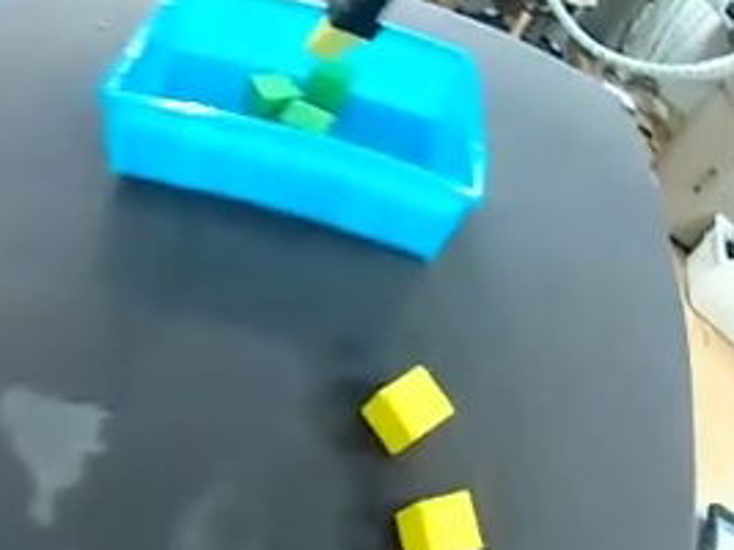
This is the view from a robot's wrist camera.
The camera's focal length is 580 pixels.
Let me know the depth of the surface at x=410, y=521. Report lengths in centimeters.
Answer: Approximately 27.0 centimeters
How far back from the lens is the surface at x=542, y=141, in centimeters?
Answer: Approximately 54.0 centimeters
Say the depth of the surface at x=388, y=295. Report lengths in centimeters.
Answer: Approximately 36.3 centimeters
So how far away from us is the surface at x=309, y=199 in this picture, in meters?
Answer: Approximately 0.357 meters
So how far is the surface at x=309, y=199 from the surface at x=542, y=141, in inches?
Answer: Approximately 11.5 inches
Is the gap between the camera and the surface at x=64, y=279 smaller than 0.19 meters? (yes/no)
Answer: No
